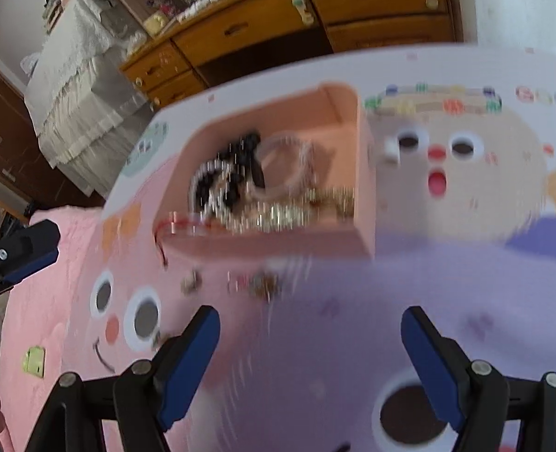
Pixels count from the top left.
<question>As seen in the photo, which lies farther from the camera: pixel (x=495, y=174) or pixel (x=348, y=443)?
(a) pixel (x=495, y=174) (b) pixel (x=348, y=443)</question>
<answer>a</answer>
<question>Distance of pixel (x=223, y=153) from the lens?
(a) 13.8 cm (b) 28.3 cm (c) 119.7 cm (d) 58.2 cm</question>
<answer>b</answer>
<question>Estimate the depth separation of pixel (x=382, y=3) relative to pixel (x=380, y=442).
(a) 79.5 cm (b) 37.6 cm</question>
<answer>b</answer>
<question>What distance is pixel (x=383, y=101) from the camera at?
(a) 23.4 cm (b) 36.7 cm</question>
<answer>a</answer>
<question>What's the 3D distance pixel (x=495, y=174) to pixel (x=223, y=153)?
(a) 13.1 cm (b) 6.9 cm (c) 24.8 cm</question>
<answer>c</answer>
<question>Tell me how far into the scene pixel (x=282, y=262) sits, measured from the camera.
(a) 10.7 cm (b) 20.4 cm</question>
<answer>b</answer>
